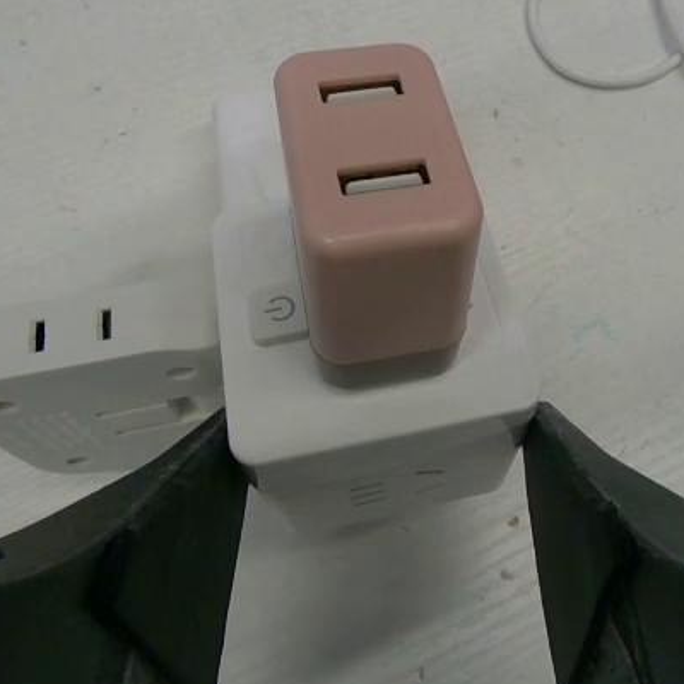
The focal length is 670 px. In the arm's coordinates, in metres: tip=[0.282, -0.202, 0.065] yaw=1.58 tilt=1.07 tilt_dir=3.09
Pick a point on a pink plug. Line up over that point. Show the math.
Pink plug: pixel (378, 214)
Spot straight below the gripper: (393, 414)
Offset right in the image ≈ -0.007 m
Offset up in the image ≈ 0.022 m
Image right, in the arm's axes = (cos(yaw), sin(yaw)) = (cos(1.58), sin(1.58)) = (-0.009, 1.000)
Image up, in the arm's axes = (-sin(yaw), cos(yaw)) = (-1.000, -0.009)
Move = offset right * image right + offset up * image up = -0.007 * (-0.009, 1.000) + 0.022 * (-1.000, -0.009) = (-0.022, -0.007) m
Goal = tip + move = (0.282, -0.202) + (-0.022, -0.007) = (0.260, -0.209) m
Length of the move = sqrt((-0.022)^2 + (-0.007)^2) = 0.023 m
Lined up before the move (within 0.02 m)? 0.023 >= 0.02, so no
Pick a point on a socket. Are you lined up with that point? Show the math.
Socket: pixel (436, 402)
Spot straight below the gripper: (393, 414)
Offset right in the image ≈ 0.006 m
Offset up in the image ≈ 0.000 m
Image right, in the arm's axes = (cos(yaw), sin(yaw)) = (cos(1.58), sin(1.58)) = (-0.009, 1.000)
Image up, in the arm's axes = (-sin(yaw), cos(yaw)) = (-1.000, -0.009)
Move = offset right * image right + offset up * image up = 0.006 * (-0.009, 1.000) + 0.000 * (-1.000, -0.009) = (0.000, 0.006) m
Goal = tip + move = (0.282, -0.202) + (0.000, 0.006) = (0.282, -0.196) m
Length of the move = sqrt(0.000^2 + 0.006^2) = 0.006 m
Lined up (within 0.02 m)? 0.006 < 0.02, so yes
